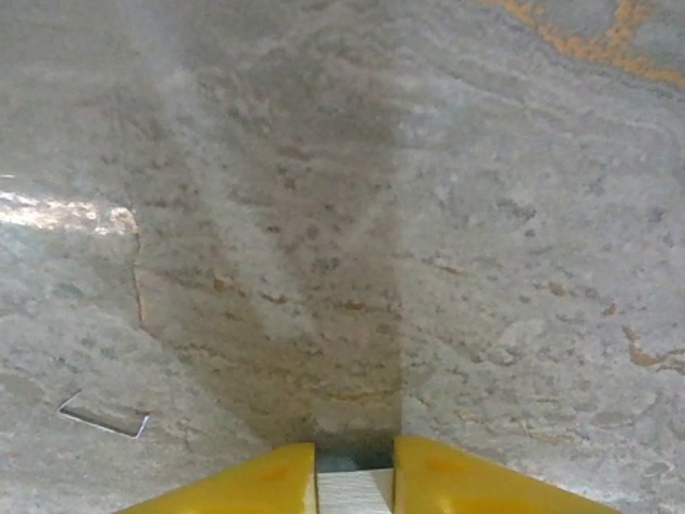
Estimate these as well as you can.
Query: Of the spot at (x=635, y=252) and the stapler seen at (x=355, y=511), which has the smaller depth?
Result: the spot at (x=635, y=252)
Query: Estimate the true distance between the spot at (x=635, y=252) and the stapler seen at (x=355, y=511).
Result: about 2.5 inches
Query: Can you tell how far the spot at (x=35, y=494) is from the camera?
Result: about 3.7 inches
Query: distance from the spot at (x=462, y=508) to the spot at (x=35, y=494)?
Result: about 2.8 inches
